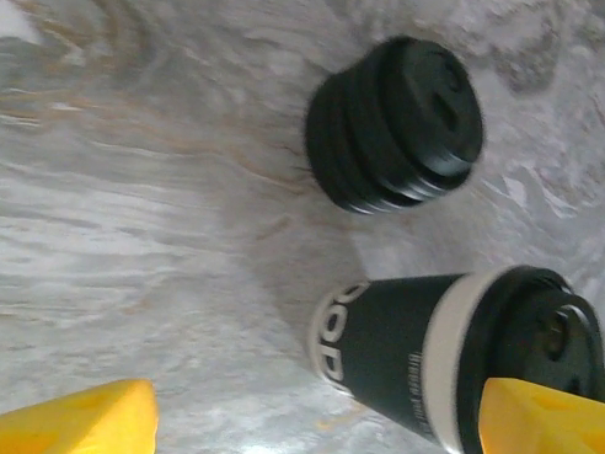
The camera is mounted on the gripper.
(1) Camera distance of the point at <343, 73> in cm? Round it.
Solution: Approximately 26 centimetres.
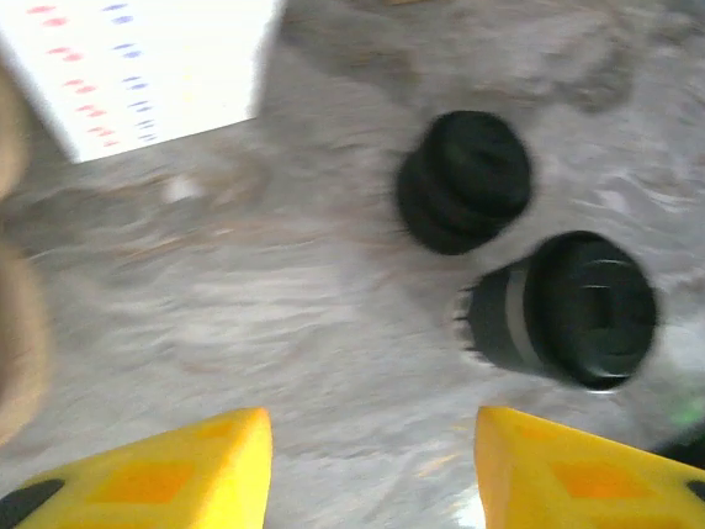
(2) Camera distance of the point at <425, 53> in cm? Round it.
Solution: Approximately 39 centimetres.
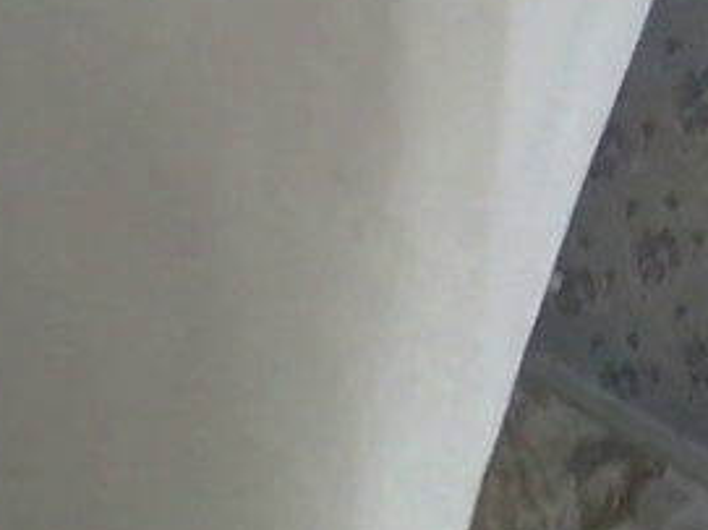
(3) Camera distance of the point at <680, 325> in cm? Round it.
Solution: Approximately 79 centimetres.
